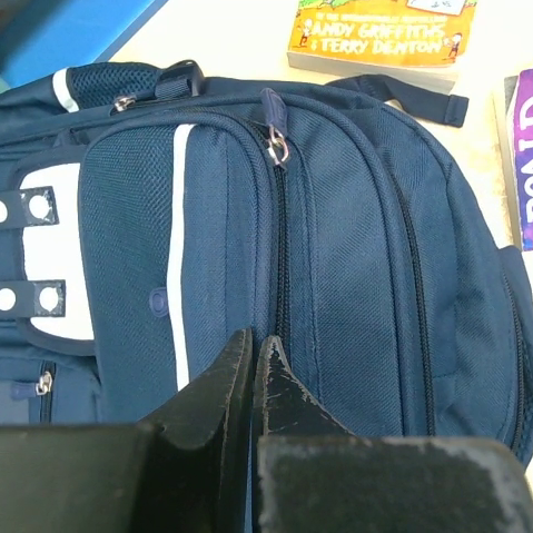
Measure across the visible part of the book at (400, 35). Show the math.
Physical size ≈ 12.3 cm
Opposite edges: (296, 18), (465, 46)
Size in pixels = √((465 - 296)² + (46 - 18)²) = 171 px
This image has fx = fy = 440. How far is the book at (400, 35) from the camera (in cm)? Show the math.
Depth = focal length × physical size / size in pixels = 440 × 12.3 / 171 = 31.6 cm
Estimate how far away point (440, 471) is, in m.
0.03
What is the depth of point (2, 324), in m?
0.34
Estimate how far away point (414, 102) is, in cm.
32.4
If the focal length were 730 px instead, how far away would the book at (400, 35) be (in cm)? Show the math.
Depth = focal length × physical size / size in pixels = 730 × 12.3 / 171 = 52.5 cm
